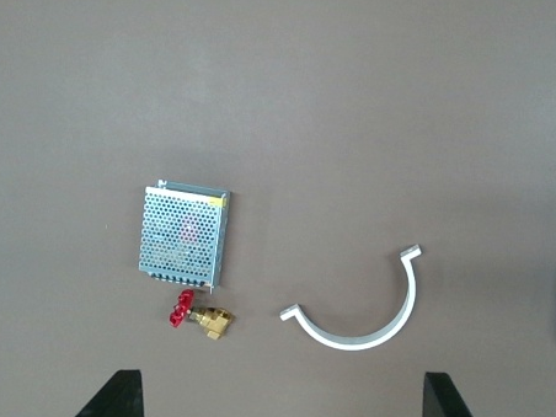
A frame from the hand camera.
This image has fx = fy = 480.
[request] Compute the depth of the spot at (434, 59) in camera coordinates.
[reply] ~56.8 cm
[request] For this image, is the spot at (496, 241) less than 80 cm away from the camera? Reply YES or NO.
[reply] YES
[request] I want to know how far the spot at (399, 321) is from the camera.
[reply] ~59.1 cm
[request] the depth at the spot at (199, 83)?
[reply] ~61.8 cm
[request] How much distance separates the camera from the spot at (54, 80)?
[reply] ~64.8 cm
[request] Tell me the distance from the camera to the spot at (37, 26).
[reply] ~64.3 cm
[request] Quick check: how far is the spot at (54, 80) from the spot at (434, 59)?
[reply] ~48.9 cm
